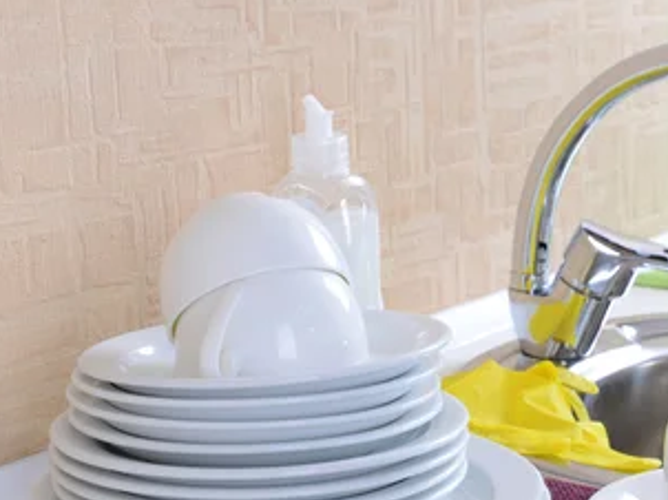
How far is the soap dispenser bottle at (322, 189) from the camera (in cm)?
125.7
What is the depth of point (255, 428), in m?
0.899
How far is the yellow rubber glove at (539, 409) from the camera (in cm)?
130.2
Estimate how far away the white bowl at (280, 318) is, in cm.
94.2
